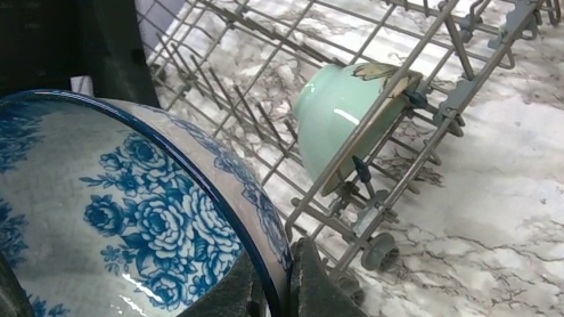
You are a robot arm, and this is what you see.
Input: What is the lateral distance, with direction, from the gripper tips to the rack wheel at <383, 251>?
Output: 2.8 inches right.
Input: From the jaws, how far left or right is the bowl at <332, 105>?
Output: 1.0 inches right.
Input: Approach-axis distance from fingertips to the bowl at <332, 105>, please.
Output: 6.4 inches.
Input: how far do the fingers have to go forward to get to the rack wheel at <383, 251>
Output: 4.6 inches.
